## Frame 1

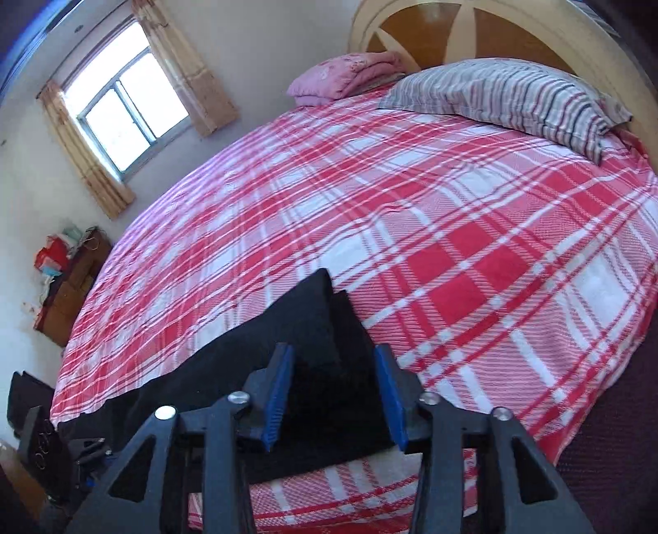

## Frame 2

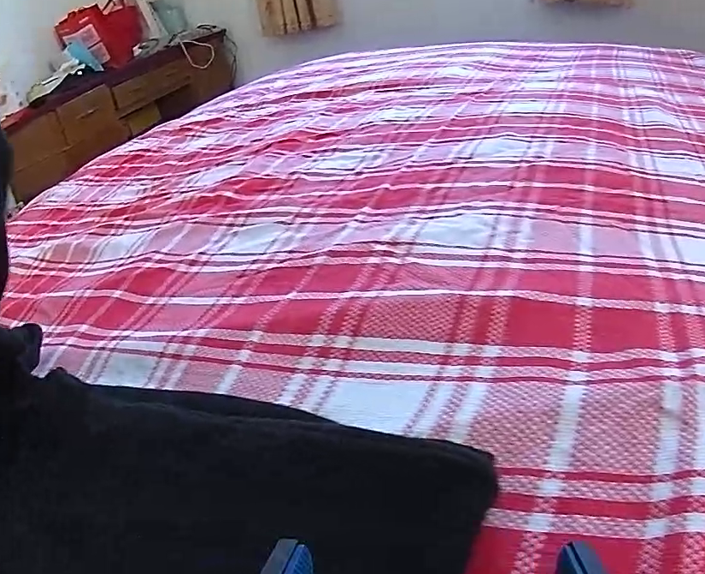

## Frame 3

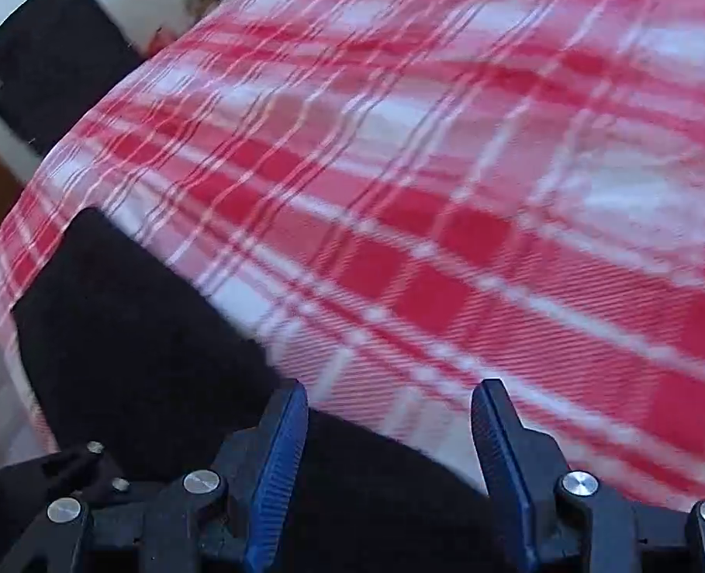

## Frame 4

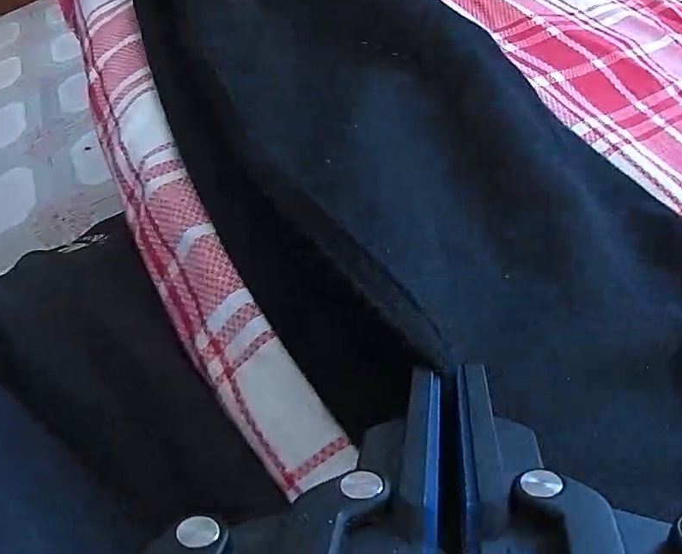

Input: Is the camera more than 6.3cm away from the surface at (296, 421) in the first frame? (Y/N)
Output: Y
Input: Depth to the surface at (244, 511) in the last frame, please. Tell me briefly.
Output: Roughly 16.3cm.
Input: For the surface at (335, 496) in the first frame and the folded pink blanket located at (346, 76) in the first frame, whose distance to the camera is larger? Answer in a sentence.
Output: It would be the folded pink blanket located at (346, 76) in the first frame.
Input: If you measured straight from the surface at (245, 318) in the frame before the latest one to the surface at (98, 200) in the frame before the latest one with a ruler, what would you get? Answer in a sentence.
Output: They're about 24.0cm apart.
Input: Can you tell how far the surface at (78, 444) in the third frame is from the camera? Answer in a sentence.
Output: I'd estimate 25.5cm.
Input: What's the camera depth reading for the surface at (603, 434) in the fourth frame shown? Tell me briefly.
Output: 12.9cm.
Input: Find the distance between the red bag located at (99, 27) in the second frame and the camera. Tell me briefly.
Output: 214.9cm from the camera.
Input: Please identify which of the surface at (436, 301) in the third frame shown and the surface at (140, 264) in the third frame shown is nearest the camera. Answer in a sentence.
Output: I'd say the surface at (436, 301) in the third frame shown.
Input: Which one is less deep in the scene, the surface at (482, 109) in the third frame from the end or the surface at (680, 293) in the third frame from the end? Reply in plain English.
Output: The surface at (680, 293) in the third frame from the end, it seems.
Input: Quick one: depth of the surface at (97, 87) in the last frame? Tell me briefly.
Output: Looks like 27.0cm.
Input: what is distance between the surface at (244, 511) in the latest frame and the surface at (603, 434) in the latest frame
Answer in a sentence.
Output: It's about 11.6cm.
